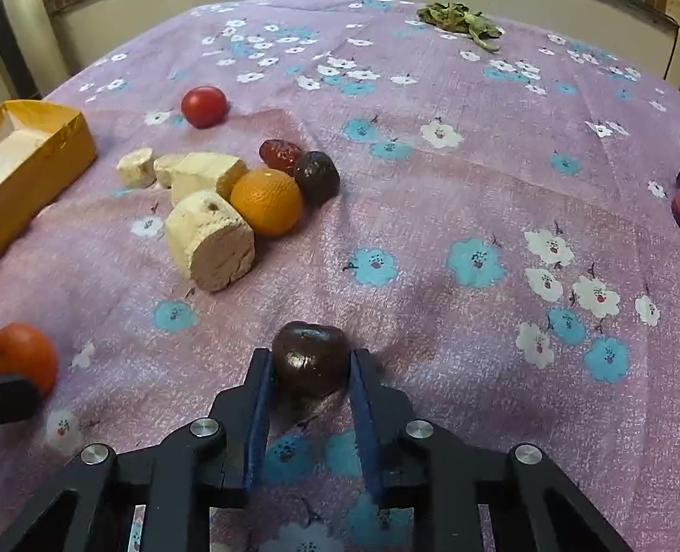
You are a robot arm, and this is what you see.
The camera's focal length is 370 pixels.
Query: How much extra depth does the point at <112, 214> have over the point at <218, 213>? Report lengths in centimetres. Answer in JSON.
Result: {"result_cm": 5.2}
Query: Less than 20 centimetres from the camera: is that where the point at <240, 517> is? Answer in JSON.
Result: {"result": true}
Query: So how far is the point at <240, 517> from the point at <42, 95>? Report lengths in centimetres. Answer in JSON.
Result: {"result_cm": 205.8}
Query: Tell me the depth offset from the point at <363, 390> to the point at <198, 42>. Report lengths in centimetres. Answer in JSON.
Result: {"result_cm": 26.5}
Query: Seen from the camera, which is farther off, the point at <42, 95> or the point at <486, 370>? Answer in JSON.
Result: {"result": "point at <42, 95>"}
